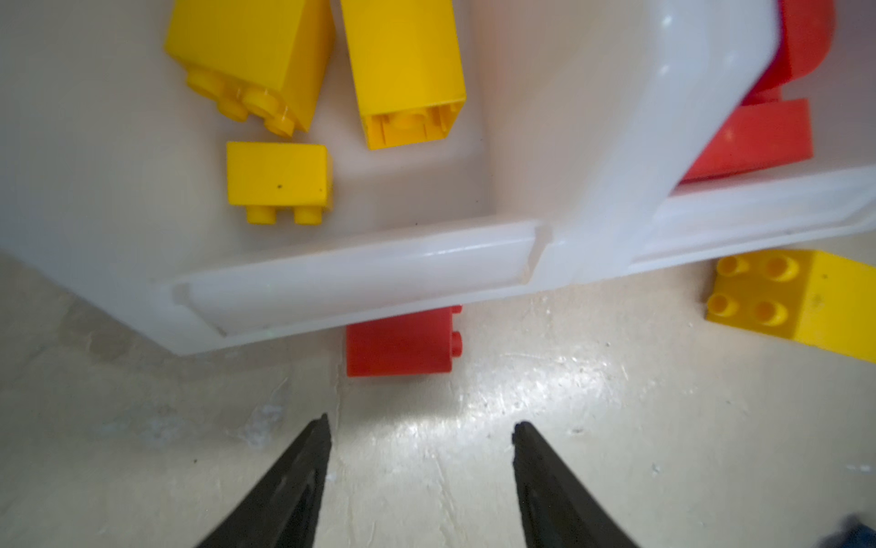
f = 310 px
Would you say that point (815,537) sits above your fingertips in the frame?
No.
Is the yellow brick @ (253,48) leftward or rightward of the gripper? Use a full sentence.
Aligning the TCP with the yellow brick @ (253,48) requires a shift to the left.
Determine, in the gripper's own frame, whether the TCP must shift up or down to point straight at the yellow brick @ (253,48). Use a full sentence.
To aim directly at the yellow brick @ (253,48), the end effector must shift, in its own frame, up.
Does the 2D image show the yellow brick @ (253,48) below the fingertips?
No.
